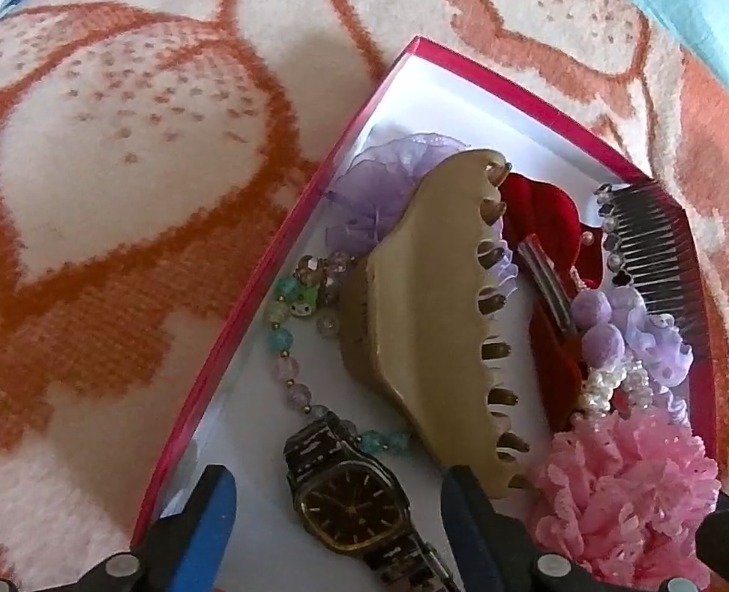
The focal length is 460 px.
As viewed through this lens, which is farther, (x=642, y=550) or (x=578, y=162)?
(x=578, y=162)

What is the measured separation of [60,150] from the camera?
16.5cm

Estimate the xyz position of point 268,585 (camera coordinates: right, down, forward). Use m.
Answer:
(-0.027, 0.081, 0.109)

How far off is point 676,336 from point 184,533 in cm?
18.5

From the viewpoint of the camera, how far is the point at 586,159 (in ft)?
0.88

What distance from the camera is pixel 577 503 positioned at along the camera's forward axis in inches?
4.91

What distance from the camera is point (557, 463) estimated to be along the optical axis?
136mm

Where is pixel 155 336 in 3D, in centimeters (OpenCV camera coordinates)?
(-6.7, 1.2, 13.9)

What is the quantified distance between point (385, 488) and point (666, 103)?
489mm

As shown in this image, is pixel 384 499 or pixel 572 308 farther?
pixel 572 308

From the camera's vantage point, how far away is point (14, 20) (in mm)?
209

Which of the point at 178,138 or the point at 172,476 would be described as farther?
the point at 178,138

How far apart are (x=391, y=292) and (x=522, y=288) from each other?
9.1cm

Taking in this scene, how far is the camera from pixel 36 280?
132mm

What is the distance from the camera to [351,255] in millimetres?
160

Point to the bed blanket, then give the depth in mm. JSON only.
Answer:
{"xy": [75, 285], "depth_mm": 137}

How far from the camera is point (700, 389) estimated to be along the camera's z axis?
0.19 m
